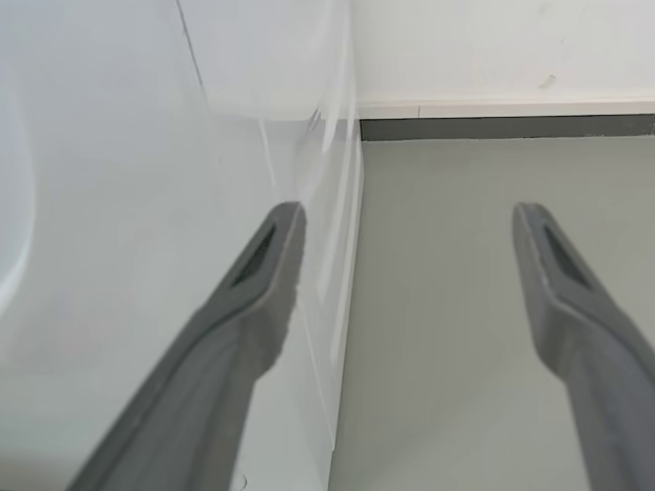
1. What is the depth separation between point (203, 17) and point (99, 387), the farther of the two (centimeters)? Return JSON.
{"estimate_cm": 16.4}
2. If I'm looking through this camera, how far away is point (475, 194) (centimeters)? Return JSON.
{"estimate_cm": 76.6}
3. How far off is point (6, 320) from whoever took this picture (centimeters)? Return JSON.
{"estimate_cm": 30.7}
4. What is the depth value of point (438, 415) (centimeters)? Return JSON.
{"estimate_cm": 53.9}
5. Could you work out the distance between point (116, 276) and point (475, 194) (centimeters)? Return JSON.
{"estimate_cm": 60.0}
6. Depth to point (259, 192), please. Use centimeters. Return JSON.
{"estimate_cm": 25.9}
